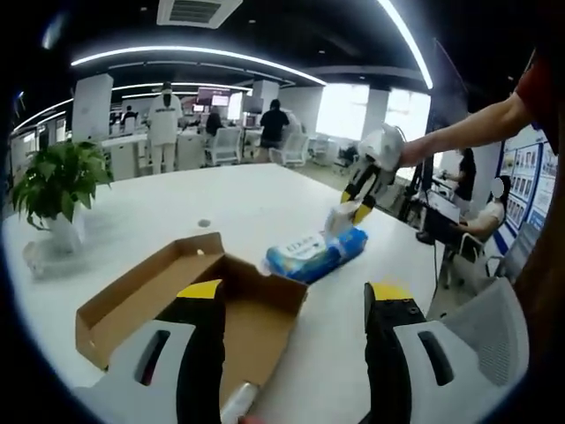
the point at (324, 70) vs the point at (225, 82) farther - the point at (225, 82)
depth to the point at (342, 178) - 401.8 cm
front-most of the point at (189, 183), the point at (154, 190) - the point at (154, 190)
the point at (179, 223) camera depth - 48.7 cm
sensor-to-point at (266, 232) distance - 52.9 cm
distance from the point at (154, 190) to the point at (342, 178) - 381.9 cm
